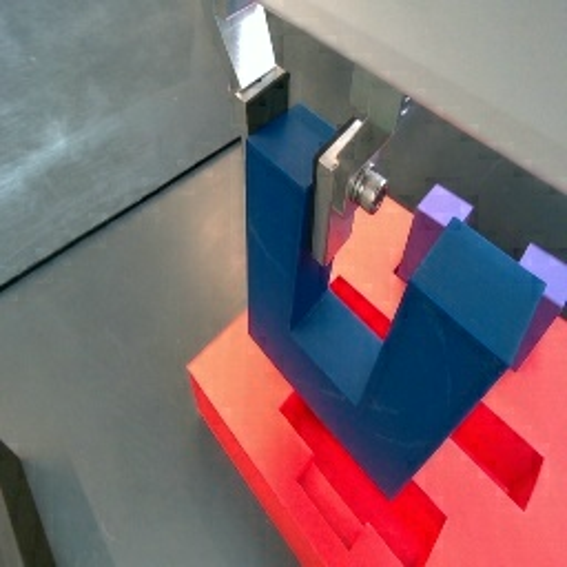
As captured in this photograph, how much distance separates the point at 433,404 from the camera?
0.117 metres

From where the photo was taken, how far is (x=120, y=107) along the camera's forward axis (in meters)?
0.413

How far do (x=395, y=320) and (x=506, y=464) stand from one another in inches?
7.45

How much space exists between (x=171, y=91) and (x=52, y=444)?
0.334 meters

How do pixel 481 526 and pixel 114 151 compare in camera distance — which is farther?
pixel 114 151

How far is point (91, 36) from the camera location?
40.4cm

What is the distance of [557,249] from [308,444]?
0.273 metres

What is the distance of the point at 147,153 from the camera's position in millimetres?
424

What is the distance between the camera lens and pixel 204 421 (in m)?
0.281

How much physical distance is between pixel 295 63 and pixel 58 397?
0.411m

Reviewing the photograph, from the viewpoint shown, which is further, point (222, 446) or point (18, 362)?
point (18, 362)

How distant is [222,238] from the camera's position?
39.1cm

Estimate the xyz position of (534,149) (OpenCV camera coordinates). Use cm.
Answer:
(4.5, -1.8, 6.0)

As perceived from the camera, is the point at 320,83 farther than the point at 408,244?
Yes

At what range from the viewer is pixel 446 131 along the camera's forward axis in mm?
366

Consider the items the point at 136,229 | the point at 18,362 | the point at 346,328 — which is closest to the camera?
the point at 346,328

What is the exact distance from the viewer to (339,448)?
0.261m

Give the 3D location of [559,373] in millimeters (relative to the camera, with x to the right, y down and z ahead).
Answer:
(202, 48, 245)

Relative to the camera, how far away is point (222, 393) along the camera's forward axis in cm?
23.5

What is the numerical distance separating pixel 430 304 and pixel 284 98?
84 millimetres

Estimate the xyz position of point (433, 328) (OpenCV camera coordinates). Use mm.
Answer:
(48, 10, 105)

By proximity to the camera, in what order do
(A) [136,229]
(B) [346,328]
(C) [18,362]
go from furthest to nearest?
(A) [136,229], (C) [18,362], (B) [346,328]

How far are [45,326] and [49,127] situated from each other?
0.169 metres
